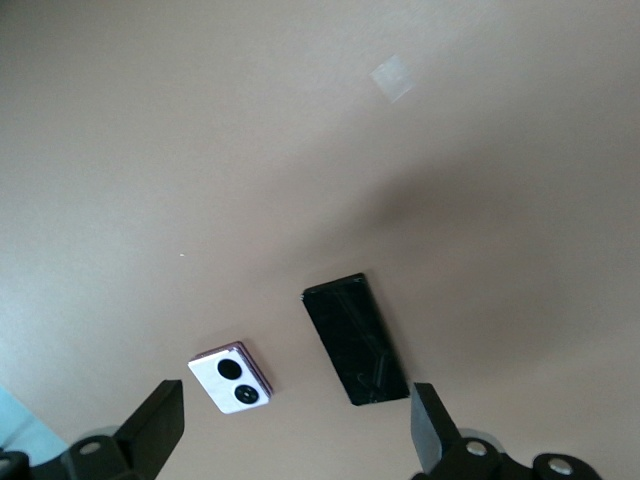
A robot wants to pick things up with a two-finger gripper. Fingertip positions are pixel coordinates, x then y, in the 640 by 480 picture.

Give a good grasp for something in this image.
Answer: [[320, 351], [397, 332]]

